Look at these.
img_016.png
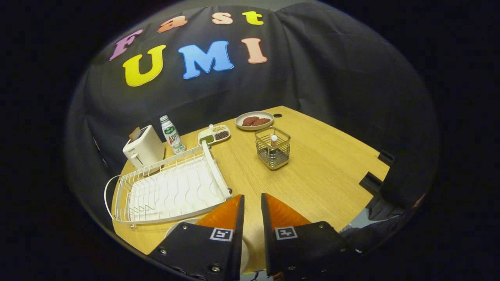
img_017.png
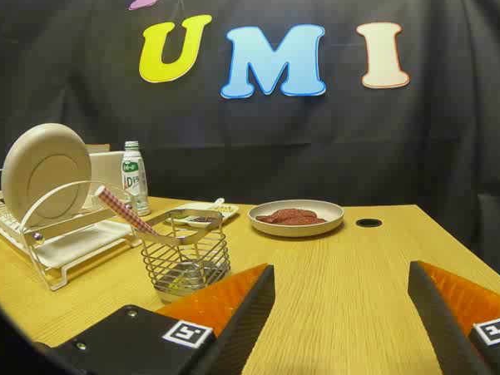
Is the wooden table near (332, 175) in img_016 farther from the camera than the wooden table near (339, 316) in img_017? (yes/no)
Yes.
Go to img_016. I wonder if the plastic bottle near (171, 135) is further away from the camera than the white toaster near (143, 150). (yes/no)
Yes.
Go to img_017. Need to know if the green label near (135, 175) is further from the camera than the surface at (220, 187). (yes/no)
No.
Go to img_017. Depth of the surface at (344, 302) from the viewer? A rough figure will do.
0.25 m.
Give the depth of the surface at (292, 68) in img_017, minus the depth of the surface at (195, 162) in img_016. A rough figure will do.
0.40 m.
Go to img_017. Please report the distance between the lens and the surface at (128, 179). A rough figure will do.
0.63 m.
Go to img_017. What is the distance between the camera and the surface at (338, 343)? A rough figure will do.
0.18 m.
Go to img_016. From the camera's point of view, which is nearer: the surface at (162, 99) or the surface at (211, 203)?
The surface at (211, 203).
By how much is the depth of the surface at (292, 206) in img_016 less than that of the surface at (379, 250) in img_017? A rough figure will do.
0.13 m.
